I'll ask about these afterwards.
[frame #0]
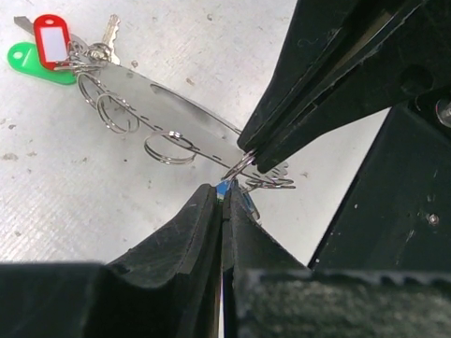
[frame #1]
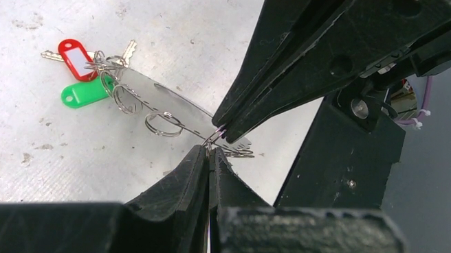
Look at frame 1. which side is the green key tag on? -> Left
